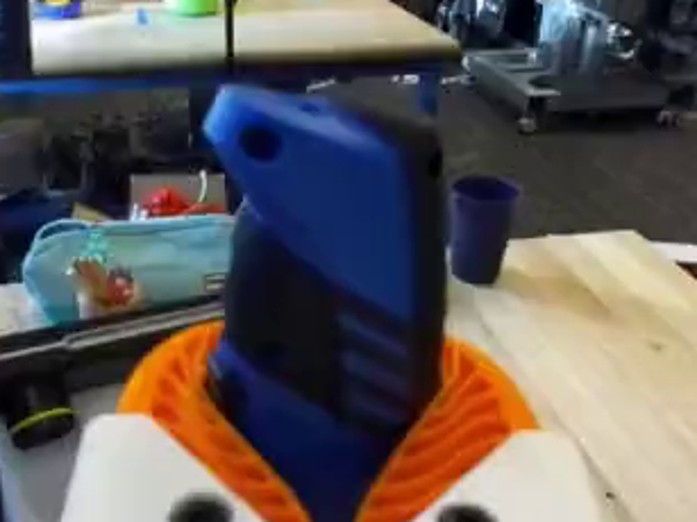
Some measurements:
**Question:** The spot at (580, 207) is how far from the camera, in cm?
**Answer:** 340.1 cm

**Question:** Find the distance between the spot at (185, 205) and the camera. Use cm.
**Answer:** 123.7 cm

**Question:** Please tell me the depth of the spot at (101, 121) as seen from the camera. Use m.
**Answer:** 3.133 m

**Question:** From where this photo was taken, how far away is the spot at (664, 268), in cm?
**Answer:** 102.3 cm

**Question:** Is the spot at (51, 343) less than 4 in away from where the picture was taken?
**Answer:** no

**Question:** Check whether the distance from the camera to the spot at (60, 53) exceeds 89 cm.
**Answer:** yes

